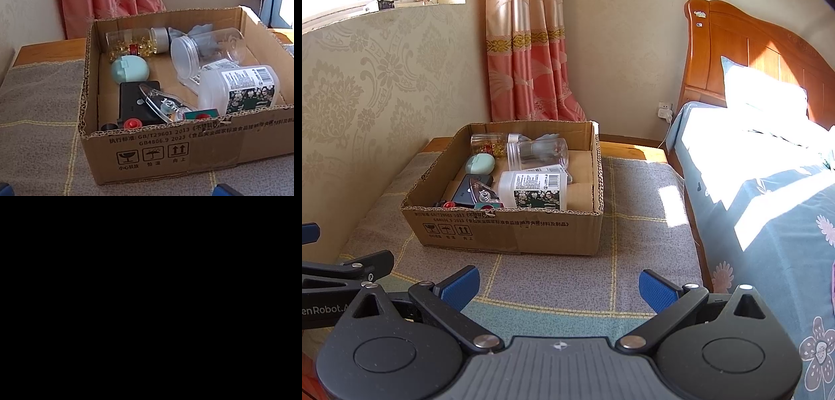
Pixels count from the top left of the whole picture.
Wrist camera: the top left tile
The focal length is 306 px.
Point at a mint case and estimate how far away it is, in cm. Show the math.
Pixel: (129, 71)
Opposite edges: (111, 70), (149, 67)
Span in pixels = √((149 − 111)² + (70 − 67)²) = 38 px
True span ≈ 5.1 cm
Distance from the camera = focal length × true span / span in pixels = 306 × 5.1 / 38 = 41.1 cm
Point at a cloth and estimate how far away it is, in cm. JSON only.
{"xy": [43, 151], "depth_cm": 35.4}
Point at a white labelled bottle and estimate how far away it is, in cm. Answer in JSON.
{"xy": [237, 89], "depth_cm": 28.8}
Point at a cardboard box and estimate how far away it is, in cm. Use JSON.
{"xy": [198, 142], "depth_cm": 27.5}
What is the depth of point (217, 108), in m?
0.299
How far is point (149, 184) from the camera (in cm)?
31.0
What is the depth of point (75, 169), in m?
0.334
